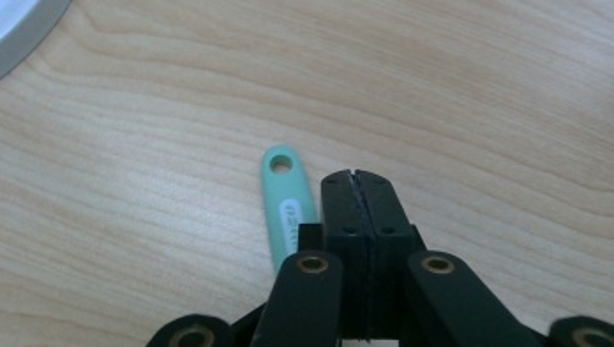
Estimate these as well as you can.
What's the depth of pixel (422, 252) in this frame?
7.6 centimeters.
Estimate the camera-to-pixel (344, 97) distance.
15.4 centimeters.
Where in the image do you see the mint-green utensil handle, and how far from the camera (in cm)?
(288, 205), 12.7 centimeters
